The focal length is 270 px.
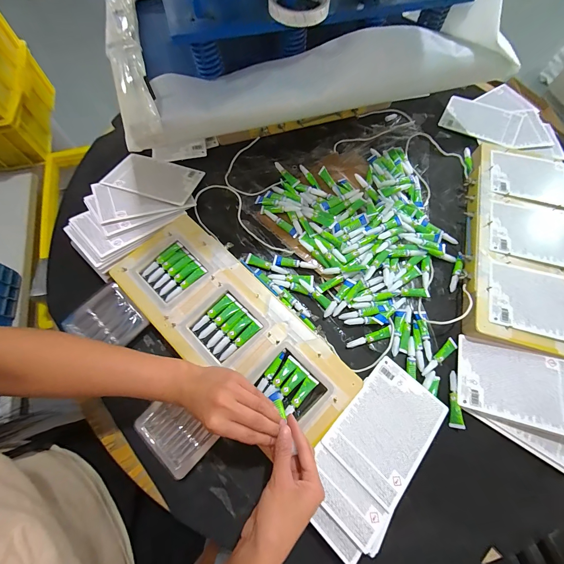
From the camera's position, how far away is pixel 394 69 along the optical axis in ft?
1.482

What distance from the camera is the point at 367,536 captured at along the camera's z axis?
0.332 metres

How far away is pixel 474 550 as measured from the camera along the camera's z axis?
36.9 centimetres

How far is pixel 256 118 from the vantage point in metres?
0.466

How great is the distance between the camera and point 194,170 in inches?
22.89

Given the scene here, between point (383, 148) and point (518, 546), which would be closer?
point (518, 546)

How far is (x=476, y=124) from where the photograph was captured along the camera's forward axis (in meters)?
0.646

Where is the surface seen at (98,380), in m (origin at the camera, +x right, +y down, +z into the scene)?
(-0.209, 0.112, 0.311)

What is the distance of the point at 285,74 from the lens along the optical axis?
17.50 inches

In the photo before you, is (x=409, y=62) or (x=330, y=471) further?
(x=409, y=62)

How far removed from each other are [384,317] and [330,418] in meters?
0.182

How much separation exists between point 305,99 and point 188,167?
27.8 centimetres

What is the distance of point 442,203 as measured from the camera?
566 millimetres

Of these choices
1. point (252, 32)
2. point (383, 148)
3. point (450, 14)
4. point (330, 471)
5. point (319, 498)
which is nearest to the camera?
point (319, 498)

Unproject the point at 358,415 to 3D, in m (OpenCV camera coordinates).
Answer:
(0.111, 0.194, 0.396)

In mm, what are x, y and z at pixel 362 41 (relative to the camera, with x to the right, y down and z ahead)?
(128, -382, 433)

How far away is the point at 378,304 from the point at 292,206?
24.6 centimetres

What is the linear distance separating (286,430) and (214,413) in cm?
9.3

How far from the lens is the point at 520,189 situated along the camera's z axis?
535mm

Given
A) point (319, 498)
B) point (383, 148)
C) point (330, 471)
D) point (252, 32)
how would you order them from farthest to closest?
1. point (383, 148)
2. point (252, 32)
3. point (330, 471)
4. point (319, 498)

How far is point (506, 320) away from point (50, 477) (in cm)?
67.9

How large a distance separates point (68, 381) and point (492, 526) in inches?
22.65
